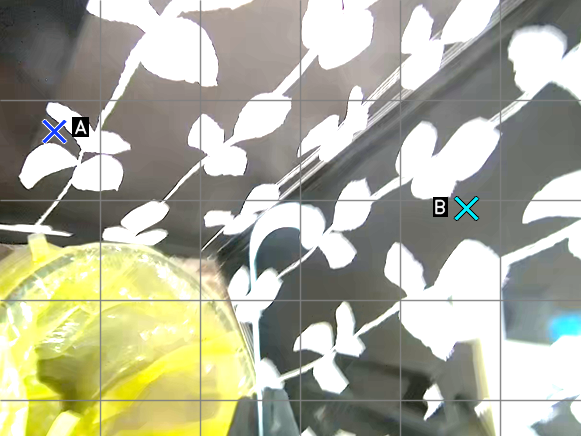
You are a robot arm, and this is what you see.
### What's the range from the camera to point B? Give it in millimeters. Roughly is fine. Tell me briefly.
Its depth is about 636 mm.

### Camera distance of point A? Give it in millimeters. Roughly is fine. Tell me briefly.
About 391 mm.

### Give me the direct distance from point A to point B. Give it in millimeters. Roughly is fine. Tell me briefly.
They're about 679 mm apart.

